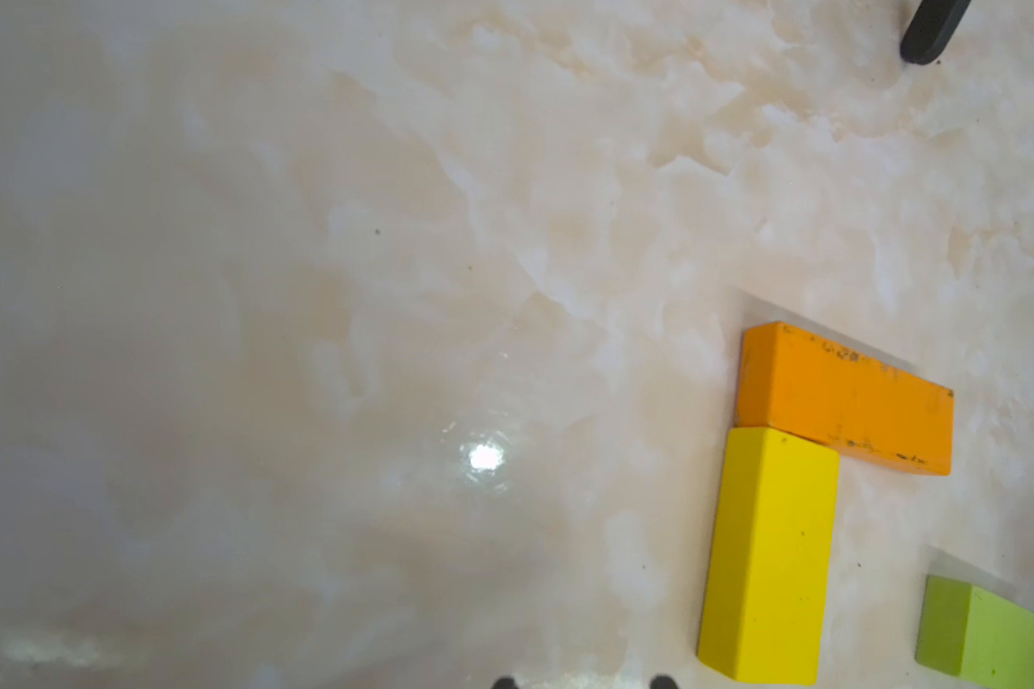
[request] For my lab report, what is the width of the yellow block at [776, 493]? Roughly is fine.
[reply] 3 centimeters
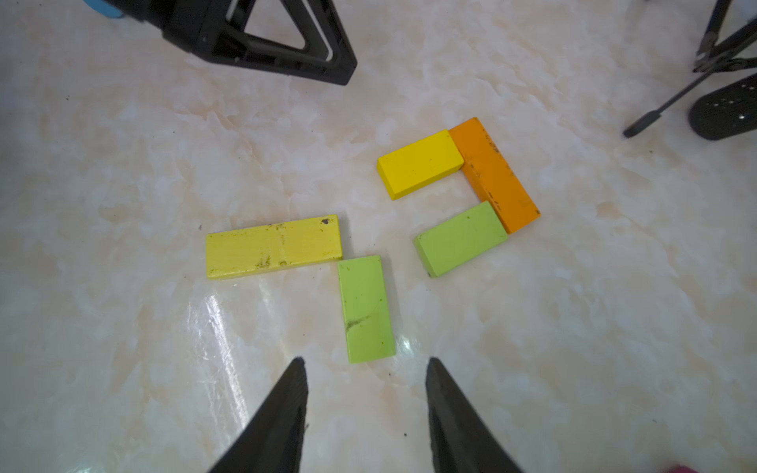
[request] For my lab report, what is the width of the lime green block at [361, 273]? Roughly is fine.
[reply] 3 centimeters
